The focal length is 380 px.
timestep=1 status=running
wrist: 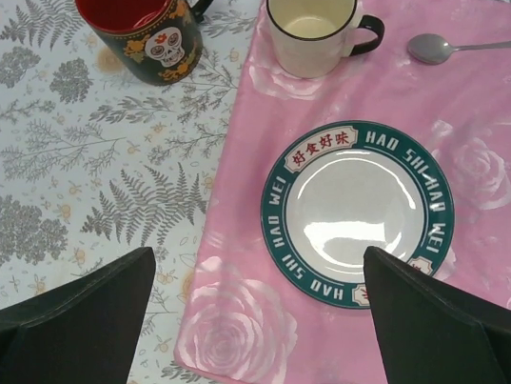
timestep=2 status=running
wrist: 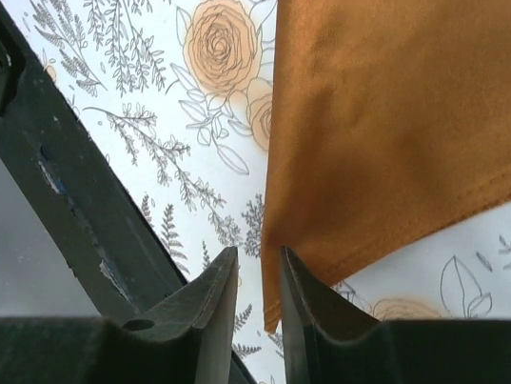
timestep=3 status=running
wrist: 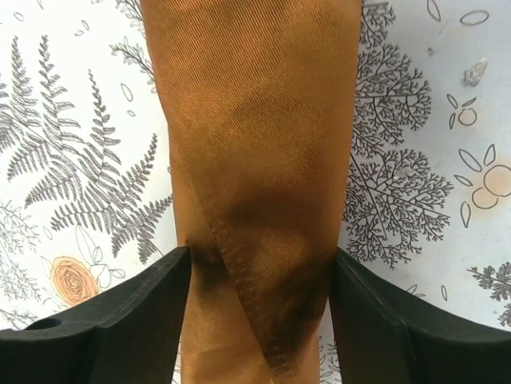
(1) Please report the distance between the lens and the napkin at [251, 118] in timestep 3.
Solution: 115 mm.
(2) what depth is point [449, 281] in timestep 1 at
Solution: 380 mm.
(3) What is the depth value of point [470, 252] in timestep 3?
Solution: 134 mm.
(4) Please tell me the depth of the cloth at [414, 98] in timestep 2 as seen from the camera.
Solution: 119 mm.
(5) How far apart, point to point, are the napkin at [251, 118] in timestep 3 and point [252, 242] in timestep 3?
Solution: 40 mm.
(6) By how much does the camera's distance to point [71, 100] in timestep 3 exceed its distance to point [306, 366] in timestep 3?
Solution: 48 mm.
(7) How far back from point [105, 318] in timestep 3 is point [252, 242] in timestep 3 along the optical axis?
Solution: 47 mm.
